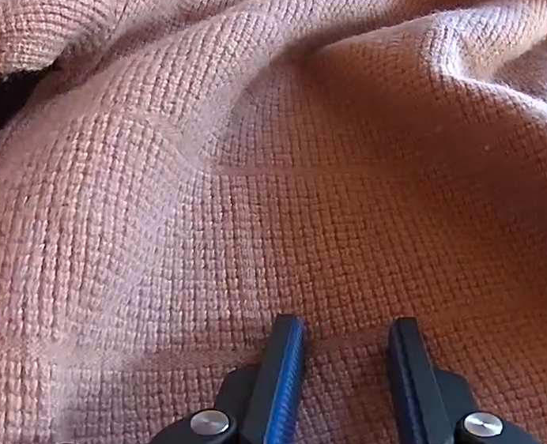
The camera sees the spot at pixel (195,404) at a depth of 10.2 centimetres.
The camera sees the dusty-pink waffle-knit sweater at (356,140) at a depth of 15.0 centimetres.
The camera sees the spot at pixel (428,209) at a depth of 13.3 centimetres.
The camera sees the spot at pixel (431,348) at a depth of 11.0 centimetres.
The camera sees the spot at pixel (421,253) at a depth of 12.5 centimetres.
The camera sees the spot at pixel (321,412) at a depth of 10.2 centimetres.
